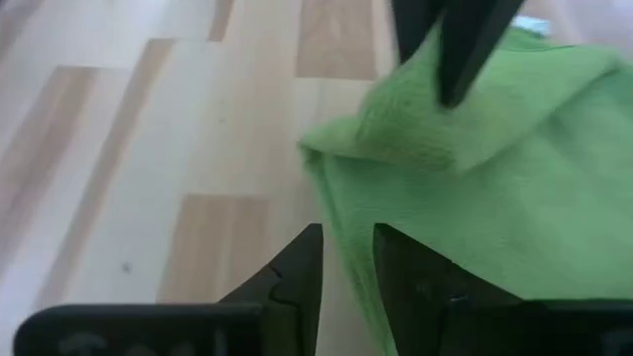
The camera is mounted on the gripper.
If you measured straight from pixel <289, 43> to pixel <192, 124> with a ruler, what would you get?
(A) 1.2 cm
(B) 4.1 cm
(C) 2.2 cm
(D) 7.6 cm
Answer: D
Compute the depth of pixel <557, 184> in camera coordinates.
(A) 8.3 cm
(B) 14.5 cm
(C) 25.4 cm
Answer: B
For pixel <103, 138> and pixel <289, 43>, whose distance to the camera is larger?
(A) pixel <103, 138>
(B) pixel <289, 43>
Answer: B
